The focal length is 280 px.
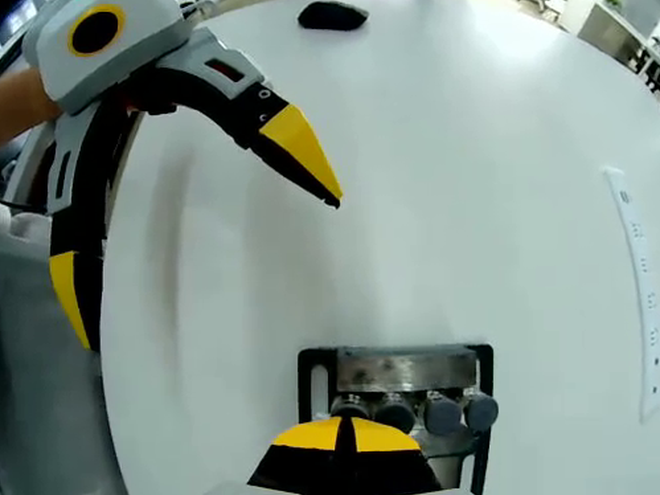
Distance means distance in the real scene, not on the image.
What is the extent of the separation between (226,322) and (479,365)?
0.620ft

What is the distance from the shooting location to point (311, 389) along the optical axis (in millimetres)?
173

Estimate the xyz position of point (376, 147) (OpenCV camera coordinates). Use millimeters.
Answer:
(39, -88, 232)

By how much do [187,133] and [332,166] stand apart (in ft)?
0.58

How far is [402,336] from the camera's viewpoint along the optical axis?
0.597 feet

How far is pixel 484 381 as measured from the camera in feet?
0.52

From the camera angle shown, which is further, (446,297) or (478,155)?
(478,155)

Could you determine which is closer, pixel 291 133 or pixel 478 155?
pixel 291 133

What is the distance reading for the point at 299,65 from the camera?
283 mm

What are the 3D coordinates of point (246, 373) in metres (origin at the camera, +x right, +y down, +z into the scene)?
(-0.062, 0.090, 0.184)

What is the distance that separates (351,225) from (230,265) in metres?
0.10

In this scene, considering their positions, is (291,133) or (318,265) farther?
(318,265)

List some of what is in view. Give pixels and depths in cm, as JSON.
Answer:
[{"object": "grey stopper", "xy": [445, 414], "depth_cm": 10.7}]

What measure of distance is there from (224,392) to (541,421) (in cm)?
25.8

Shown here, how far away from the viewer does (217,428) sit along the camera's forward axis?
0.17 metres

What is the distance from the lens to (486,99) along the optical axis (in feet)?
0.81

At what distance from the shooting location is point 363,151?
0.761ft

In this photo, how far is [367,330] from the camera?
18.6 centimetres
